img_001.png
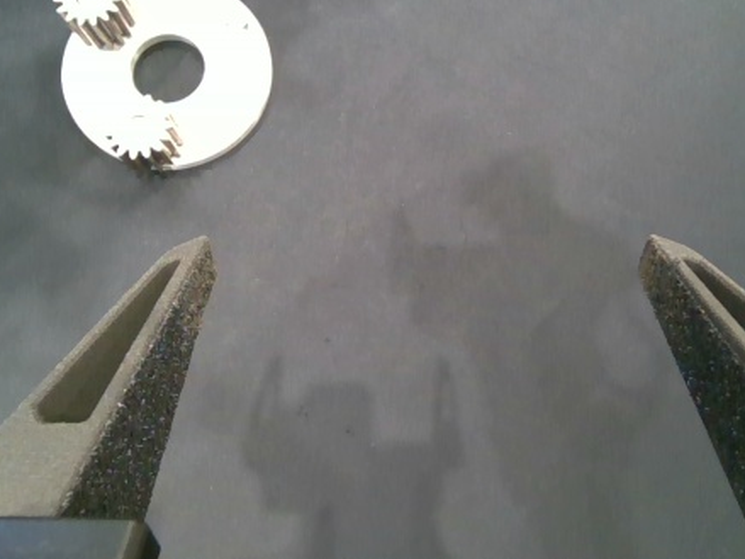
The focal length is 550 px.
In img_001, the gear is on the left.
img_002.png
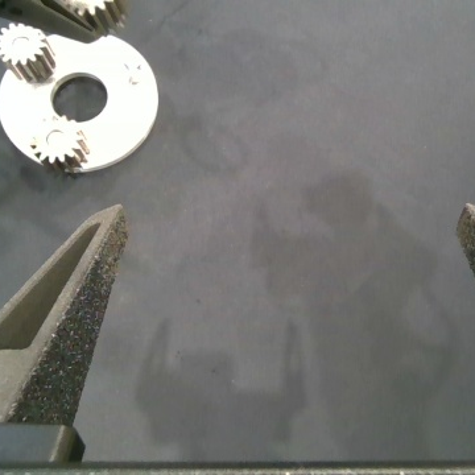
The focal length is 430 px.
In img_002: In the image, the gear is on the left.
